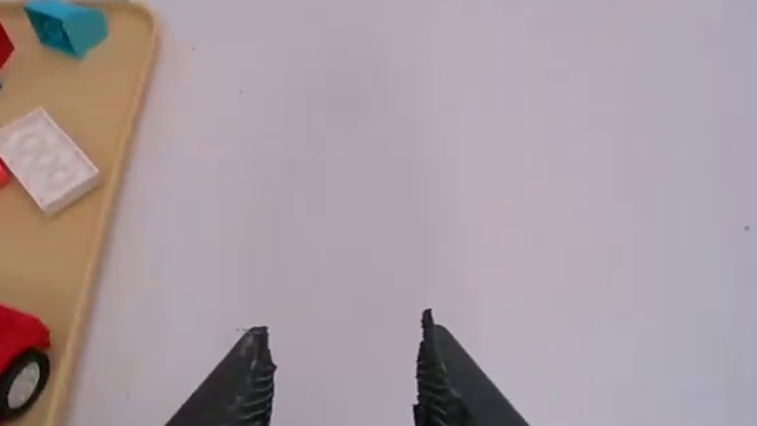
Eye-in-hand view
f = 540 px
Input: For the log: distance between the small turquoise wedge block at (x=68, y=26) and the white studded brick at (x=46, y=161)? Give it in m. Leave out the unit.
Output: 0.099
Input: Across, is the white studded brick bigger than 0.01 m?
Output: yep
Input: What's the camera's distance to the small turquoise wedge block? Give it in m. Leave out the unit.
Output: 0.329
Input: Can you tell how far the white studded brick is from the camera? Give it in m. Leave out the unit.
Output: 0.277
